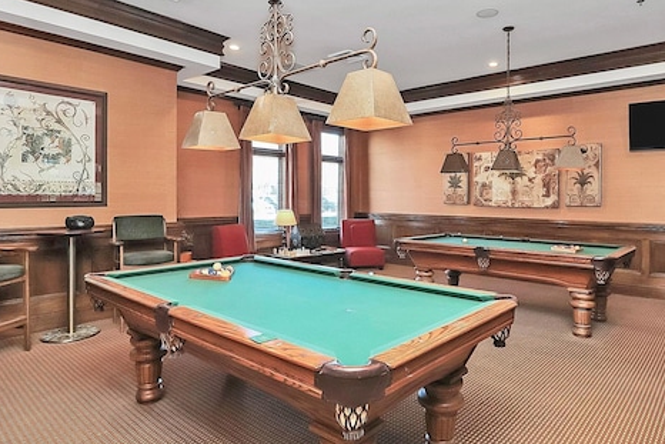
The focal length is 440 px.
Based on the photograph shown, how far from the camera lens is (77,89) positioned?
463 cm

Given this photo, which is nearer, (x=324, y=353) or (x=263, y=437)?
(x=324, y=353)

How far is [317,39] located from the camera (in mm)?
5092

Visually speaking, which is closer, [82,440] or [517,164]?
[82,440]

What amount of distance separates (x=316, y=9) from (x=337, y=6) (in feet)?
0.74

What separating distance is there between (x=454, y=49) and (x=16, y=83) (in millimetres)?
4720

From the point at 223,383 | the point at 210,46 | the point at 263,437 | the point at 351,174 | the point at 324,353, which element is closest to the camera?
the point at 324,353

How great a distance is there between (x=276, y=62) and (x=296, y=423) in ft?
6.84

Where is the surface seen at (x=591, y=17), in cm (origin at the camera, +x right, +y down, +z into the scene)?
(269, -212, 421)

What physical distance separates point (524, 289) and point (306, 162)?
4.16m

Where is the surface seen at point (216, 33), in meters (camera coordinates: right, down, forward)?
(-1.32, -2.17, 5.04)

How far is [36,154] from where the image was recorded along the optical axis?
444 centimetres

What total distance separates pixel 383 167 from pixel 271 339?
23.6 feet

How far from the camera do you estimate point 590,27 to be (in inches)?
176

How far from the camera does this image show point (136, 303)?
2421 millimetres

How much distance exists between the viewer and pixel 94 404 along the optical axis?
2986 millimetres

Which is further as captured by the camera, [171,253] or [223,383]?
[171,253]

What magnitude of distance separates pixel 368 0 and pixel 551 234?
441 cm

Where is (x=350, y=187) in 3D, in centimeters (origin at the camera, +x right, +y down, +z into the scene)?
(37, -68, 848)

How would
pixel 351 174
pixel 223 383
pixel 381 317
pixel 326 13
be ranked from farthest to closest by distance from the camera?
pixel 351 174, pixel 326 13, pixel 223 383, pixel 381 317

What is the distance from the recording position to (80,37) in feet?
14.3

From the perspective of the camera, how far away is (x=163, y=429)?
8.72 feet

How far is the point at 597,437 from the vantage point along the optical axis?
234 centimetres
